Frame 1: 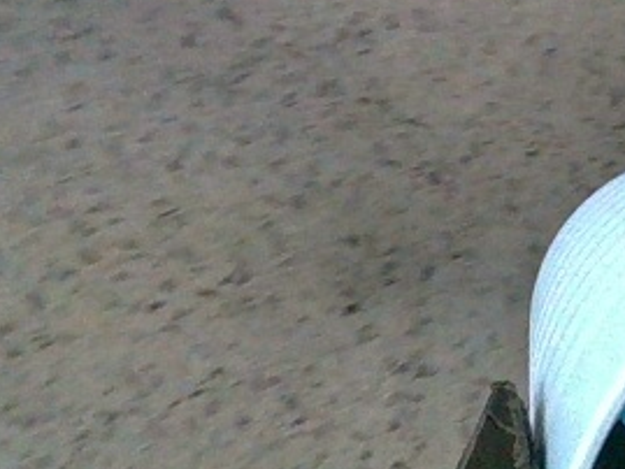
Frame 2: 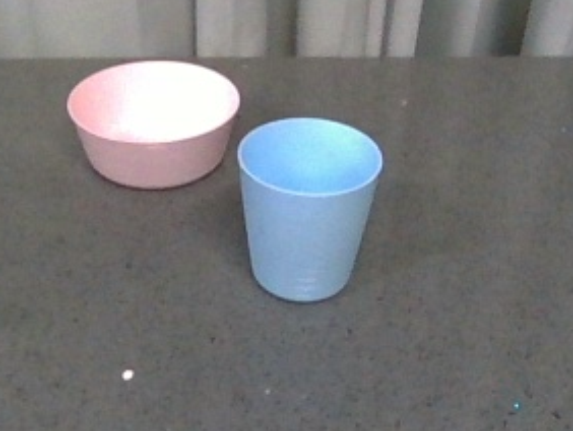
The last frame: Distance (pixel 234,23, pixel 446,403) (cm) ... 41.5
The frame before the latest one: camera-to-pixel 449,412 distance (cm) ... 16.5
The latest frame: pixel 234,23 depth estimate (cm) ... 70.8
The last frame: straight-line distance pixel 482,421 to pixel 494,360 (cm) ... 4.6
